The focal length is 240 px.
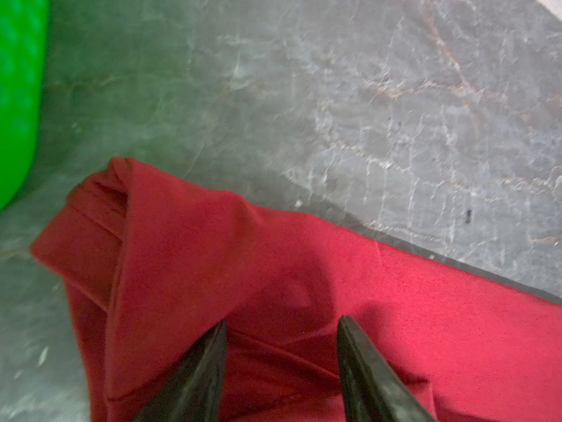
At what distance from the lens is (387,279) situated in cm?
12.1

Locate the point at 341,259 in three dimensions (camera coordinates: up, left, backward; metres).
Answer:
(-0.021, -0.029, -0.113)

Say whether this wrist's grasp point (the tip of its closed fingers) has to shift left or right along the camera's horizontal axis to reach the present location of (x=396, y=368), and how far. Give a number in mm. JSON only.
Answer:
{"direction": "right", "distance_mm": 59}

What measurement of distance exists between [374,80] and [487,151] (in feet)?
0.311

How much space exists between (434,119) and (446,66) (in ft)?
0.117

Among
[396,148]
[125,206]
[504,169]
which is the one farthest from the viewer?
[504,169]

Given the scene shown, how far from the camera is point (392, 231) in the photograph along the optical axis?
0.422 ft

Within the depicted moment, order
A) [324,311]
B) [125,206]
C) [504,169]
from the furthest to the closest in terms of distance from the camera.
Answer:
1. [504,169]
2. [324,311]
3. [125,206]

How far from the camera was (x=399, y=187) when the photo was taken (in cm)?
13.1

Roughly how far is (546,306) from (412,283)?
11.1 cm

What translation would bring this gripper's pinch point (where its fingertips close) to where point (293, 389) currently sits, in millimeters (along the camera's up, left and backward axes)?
(-26, -6, -10)

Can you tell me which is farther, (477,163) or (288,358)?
(477,163)

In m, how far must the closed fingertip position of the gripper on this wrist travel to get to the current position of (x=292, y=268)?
0.026

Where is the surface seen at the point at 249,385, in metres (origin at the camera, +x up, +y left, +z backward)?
(-0.068, 0.013, -0.101)

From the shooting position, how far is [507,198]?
6.26 inches

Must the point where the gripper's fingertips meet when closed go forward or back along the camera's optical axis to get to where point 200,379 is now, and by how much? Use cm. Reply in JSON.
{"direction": "back", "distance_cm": 2.4}

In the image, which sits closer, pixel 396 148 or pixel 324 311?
pixel 324 311

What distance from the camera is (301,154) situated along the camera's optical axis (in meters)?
0.113

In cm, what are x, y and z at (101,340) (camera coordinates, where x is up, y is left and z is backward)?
(-4.2, 6.3, -8.5)

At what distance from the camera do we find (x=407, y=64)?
135mm

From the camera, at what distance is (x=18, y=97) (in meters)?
0.068

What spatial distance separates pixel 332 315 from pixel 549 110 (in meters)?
0.228

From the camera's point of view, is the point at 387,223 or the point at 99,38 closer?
the point at 99,38

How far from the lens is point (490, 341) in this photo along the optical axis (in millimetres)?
142

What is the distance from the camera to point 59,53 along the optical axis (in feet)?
0.275

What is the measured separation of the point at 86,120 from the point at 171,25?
0.050m

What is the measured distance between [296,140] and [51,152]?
95 mm
